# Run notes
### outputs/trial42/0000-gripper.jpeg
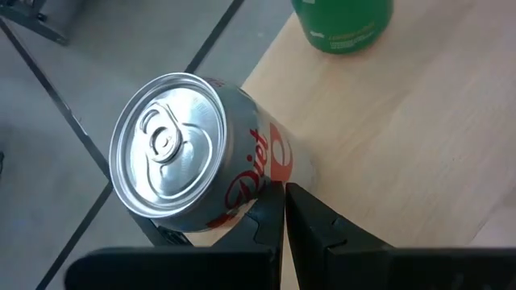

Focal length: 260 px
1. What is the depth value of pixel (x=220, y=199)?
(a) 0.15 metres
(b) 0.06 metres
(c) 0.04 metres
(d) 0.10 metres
(d)
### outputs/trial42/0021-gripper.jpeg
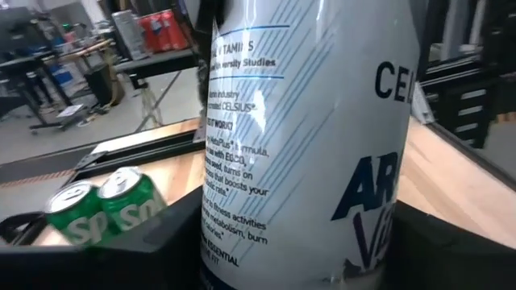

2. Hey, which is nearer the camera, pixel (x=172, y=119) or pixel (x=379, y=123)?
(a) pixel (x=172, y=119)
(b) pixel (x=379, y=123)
(b)
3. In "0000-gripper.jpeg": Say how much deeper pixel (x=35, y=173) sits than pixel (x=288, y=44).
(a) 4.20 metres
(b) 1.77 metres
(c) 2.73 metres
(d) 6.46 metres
(b)
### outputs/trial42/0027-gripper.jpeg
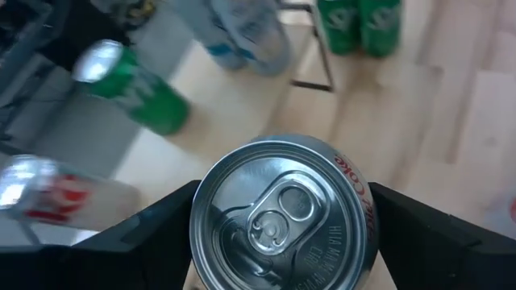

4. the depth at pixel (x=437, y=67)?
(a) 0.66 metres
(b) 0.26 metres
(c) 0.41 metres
(c)
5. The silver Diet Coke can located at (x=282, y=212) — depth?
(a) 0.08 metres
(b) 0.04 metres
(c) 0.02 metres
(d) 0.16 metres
(a)
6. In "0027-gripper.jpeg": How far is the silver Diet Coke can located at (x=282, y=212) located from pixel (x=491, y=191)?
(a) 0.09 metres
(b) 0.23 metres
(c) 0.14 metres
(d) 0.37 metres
(d)
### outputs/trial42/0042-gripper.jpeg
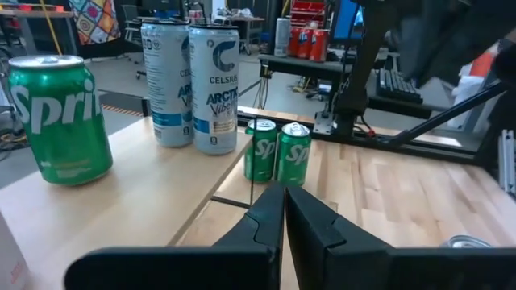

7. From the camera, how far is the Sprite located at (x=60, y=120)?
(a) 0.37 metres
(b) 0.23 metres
(b)
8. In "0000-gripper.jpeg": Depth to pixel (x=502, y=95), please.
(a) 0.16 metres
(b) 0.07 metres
(a)
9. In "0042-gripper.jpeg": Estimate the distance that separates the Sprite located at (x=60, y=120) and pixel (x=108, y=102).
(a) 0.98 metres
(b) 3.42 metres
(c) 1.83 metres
(b)
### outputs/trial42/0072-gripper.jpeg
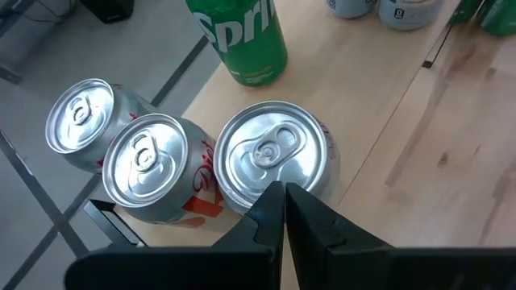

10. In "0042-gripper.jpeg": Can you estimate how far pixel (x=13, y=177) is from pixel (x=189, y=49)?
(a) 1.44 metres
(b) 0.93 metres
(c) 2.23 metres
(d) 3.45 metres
(c)
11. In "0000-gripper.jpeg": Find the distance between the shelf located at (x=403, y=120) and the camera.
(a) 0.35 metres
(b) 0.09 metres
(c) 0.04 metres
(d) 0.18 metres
(d)
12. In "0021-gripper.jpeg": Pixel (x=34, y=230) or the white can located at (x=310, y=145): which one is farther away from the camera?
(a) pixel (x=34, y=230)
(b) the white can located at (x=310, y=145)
(a)
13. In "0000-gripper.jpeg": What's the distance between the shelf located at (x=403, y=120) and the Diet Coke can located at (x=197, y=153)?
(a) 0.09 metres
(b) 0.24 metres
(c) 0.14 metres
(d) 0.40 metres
(c)
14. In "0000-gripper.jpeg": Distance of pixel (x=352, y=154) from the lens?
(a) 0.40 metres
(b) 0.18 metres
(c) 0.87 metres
(b)
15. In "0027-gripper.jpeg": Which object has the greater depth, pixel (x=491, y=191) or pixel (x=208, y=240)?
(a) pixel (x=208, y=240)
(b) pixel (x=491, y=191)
(b)
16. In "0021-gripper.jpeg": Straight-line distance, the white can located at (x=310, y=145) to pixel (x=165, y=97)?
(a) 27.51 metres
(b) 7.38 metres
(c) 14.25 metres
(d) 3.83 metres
(d)
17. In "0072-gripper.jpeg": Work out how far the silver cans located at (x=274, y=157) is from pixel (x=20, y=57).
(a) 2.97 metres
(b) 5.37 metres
(a)
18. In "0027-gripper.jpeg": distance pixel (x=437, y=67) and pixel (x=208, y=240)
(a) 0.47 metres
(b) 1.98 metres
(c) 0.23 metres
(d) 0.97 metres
(a)
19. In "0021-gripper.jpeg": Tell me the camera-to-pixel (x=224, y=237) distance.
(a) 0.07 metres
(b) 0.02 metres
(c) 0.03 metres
(a)
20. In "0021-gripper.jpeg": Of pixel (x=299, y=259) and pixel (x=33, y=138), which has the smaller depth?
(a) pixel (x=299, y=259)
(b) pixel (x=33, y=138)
(a)
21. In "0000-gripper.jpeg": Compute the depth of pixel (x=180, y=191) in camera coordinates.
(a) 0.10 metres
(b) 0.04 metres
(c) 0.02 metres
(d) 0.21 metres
(a)
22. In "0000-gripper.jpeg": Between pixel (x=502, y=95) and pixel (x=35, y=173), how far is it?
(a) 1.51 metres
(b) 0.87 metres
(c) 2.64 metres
(c)
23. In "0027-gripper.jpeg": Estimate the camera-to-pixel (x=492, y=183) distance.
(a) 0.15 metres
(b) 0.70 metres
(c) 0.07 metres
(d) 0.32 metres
(d)
